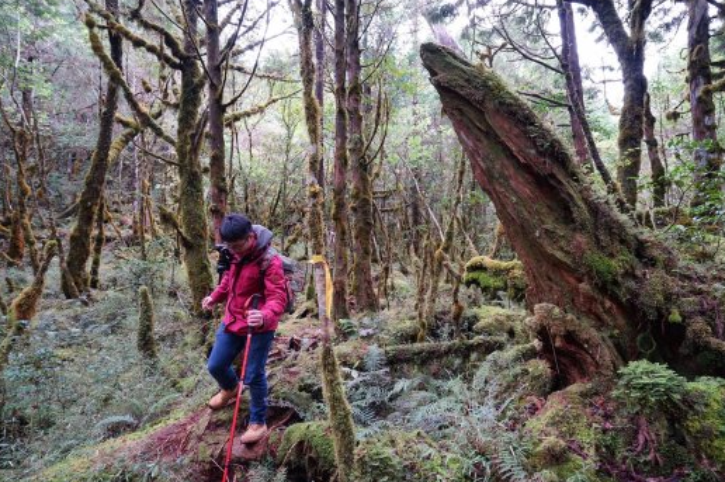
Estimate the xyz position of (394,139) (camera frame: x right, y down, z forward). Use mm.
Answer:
(1140, -3624, 15011)

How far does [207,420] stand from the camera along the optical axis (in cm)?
424

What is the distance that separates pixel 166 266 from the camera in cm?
1174

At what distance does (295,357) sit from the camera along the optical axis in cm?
549

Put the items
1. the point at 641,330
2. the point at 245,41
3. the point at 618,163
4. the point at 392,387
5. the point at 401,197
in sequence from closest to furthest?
the point at 641,330, the point at 392,387, the point at 618,163, the point at 401,197, the point at 245,41

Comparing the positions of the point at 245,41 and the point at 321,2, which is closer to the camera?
the point at 321,2

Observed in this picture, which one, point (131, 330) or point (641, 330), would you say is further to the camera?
point (131, 330)

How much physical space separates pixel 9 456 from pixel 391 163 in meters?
10.6

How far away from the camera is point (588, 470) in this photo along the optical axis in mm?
2606

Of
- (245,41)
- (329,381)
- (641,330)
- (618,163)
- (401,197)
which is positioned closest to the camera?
(329,381)

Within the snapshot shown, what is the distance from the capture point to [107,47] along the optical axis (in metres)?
14.4

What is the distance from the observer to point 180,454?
396 centimetres

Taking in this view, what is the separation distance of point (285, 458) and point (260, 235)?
6.35ft

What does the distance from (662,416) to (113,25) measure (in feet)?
32.8

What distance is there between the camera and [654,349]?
3.53 meters

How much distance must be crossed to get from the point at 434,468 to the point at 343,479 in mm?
586

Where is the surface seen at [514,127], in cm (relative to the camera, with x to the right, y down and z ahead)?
(140, -105, 383)

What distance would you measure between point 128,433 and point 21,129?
35.0ft

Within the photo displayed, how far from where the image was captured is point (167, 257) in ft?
41.2

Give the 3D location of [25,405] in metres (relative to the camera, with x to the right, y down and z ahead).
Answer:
(-4.34, 2.12, 5.60)

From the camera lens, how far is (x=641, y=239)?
12.6 feet

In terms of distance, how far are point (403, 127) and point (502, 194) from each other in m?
12.6
